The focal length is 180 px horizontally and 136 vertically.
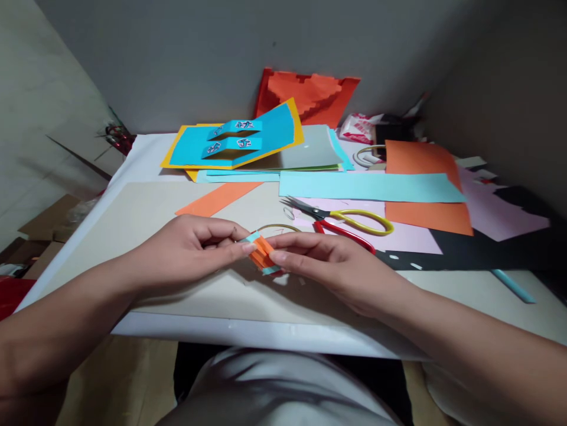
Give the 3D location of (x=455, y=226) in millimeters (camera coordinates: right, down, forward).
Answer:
(235, 26, 323)

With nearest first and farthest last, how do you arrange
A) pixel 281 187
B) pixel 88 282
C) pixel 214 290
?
pixel 88 282 → pixel 214 290 → pixel 281 187

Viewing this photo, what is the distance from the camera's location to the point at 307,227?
0.961 ft

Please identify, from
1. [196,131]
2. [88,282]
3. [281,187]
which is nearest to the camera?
[88,282]

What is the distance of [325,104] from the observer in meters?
0.467

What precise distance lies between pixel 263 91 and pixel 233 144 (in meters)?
0.201

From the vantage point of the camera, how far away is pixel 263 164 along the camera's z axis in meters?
0.377

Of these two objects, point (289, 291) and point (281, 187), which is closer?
point (289, 291)

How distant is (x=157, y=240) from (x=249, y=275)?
0.455ft

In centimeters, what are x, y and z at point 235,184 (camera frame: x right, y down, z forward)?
(-9.2, -7.2, 33.7)

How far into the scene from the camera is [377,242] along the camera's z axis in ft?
0.944

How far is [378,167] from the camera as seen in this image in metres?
0.416

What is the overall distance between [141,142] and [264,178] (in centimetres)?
40.3

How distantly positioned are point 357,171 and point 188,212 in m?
0.333

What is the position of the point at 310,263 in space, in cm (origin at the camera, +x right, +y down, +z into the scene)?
(2.1, 5.6, 16.3)

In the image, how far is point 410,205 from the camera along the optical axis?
0.343 metres

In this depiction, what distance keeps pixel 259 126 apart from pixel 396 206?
0.337 meters

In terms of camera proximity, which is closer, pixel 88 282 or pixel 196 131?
pixel 88 282

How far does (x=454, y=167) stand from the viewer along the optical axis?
1.322 ft

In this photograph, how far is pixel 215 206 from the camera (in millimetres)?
299

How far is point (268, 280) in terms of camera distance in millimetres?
233

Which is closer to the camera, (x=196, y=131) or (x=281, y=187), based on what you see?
(x=281, y=187)

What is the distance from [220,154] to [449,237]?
411 mm
